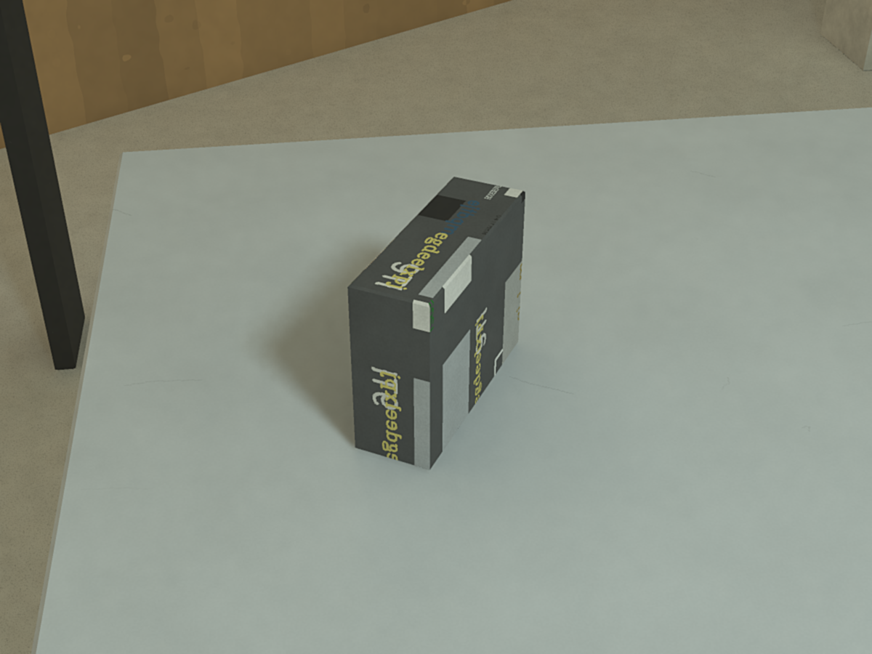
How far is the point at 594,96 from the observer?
2651 mm

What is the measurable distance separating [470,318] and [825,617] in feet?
0.486

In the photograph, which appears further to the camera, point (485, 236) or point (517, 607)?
point (485, 236)

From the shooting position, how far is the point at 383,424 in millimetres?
403

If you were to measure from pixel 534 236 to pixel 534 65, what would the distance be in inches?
92.39

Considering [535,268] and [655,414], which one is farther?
[535,268]

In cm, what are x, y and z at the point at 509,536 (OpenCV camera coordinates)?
(2.3, 6.7, 37.9)

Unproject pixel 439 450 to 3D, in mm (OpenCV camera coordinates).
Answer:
(1, 43, 410)

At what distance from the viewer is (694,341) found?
471mm

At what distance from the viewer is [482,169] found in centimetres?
59.7

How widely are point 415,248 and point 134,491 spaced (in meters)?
0.125

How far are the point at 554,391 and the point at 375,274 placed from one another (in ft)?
0.320

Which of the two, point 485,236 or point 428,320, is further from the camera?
point 485,236

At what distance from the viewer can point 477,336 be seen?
0.419 m

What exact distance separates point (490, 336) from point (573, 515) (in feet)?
0.258

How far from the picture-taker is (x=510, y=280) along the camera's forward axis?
0.440 m

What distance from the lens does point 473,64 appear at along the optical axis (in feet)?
9.218

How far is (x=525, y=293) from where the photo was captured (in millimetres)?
501

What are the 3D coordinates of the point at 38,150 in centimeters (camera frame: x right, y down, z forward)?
(-55.1, -24.5, 163.6)

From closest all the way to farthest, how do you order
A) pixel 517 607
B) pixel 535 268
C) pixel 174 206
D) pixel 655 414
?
pixel 517 607 → pixel 655 414 → pixel 535 268 → pixel 174 206

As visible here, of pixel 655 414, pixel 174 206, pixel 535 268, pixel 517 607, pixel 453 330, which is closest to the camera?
pixel 517 607

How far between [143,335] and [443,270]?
15.1 cm

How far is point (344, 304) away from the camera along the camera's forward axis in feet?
1.619
